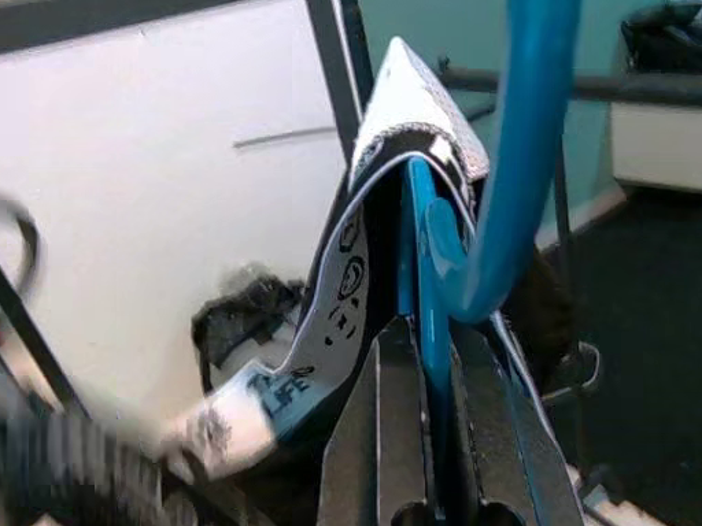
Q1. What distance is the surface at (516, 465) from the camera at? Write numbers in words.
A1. Seven centimetres.

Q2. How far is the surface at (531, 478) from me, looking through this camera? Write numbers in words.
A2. Seven centimetres.

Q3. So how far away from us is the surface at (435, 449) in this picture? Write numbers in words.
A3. Eight centimetres.

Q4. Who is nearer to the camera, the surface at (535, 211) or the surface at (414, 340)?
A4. The surface at (535, 211).

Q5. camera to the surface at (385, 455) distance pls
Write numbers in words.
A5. Seven centimetres.

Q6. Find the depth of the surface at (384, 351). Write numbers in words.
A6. Eight centimetres.

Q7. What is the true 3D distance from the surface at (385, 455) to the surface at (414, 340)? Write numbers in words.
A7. Two centimetres.

